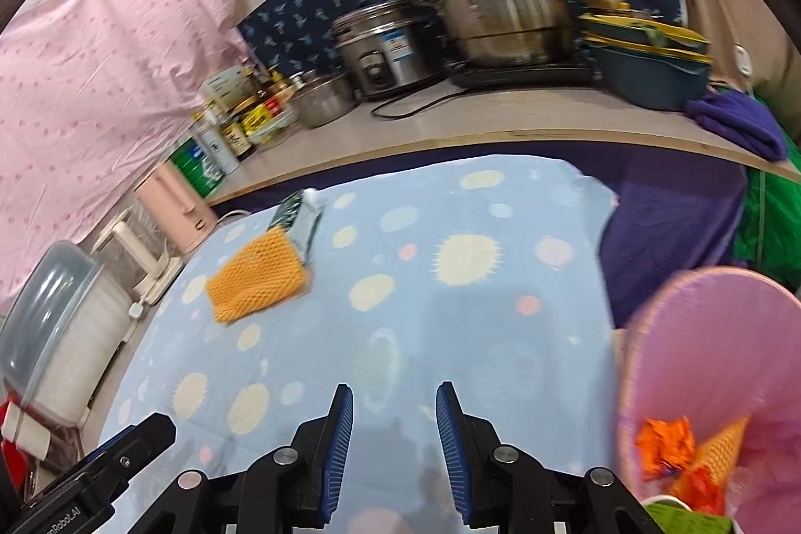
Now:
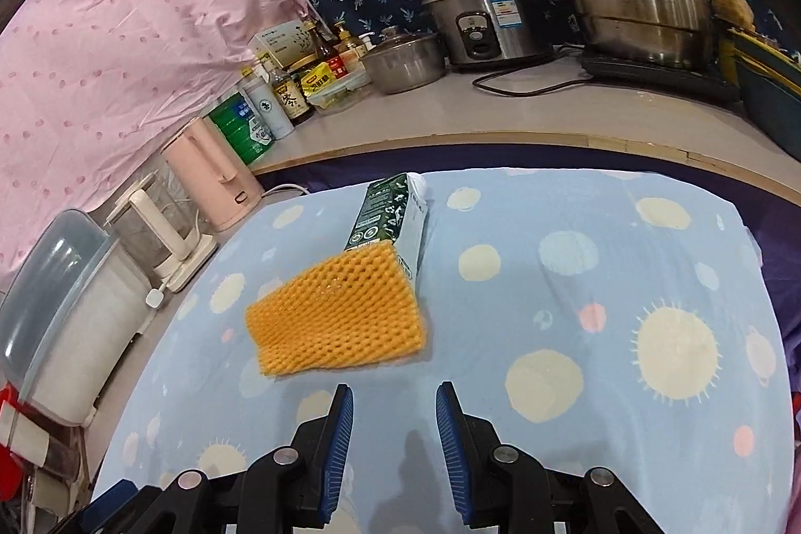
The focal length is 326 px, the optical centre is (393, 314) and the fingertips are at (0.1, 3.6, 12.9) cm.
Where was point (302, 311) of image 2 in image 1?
[238, 276]
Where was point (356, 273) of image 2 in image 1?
[265, 248]
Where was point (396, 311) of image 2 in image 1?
[286, 264]
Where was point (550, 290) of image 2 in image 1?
[383, 243]
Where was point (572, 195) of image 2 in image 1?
[413, 183]
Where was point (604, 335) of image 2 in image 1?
[413, 260]
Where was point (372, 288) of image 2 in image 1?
[274, 255]
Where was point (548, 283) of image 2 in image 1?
[382, 239]
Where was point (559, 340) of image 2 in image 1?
[385, 268]
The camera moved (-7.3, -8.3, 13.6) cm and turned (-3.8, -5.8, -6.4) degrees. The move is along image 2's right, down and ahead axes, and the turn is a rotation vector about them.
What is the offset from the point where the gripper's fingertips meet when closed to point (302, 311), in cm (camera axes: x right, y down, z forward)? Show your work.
In image 1: (238, 276)
Lens distortion: too large to triangulate
Depth by eye: about 21.7 cm
Right of the camera: about -6.3 cm
Down from the camera: about -0.3 cm
From the fingertips = (right, down, depth) - fingertips = (-6.3, -0.3, 21.7) - (0.1, 3.6, 12.9) = (-6.4, -3.9, 8.8) cm
Between the fingers? no
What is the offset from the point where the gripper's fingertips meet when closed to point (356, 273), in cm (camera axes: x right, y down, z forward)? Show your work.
In image 1: (265, 248)
Lens distortion: too large to triangulate
Depth by eye: about 19.4 cm
Right of the camera = (x - centre x) * depth / focal length = (356 - 393) * 19.4 / 326 = -2.2 cm
Down from the camera = (y - centre y) * depth / focal length = (273 - 314) * 19.4 / 326 = -2.4 cm
From the fingertips = (right, down, depth) - fingertips = (-2.2, -2.4, 19.4) - (0.1, 3.6, 12.9) = (-2.3, -6.0, 6.5) cm
Between the fingers? no
